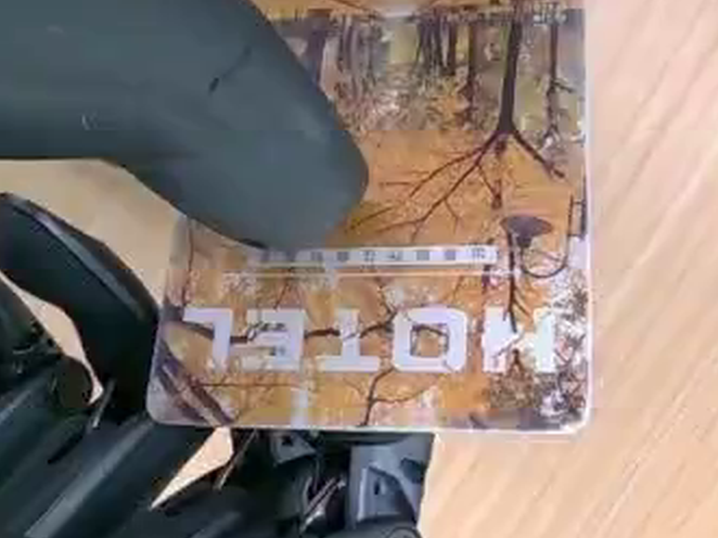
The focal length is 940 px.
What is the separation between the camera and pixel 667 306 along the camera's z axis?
0.275 metres

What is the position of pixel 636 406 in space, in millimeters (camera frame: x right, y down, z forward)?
(81, 41, 274)

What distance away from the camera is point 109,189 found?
0.244 m

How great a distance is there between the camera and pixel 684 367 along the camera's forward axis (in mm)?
277

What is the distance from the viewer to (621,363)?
273 mm

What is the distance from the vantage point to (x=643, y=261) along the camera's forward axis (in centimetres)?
27.2

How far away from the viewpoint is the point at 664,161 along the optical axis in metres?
0.271

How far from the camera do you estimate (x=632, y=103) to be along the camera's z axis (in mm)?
268

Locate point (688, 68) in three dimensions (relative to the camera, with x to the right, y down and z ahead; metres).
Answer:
(0.093, -0.056, 0.270)

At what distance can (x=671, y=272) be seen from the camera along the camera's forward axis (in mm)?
274

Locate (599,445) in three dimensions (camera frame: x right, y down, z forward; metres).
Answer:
(0.070, 0.052, 0.273)

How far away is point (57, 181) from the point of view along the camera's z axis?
241 millimetres
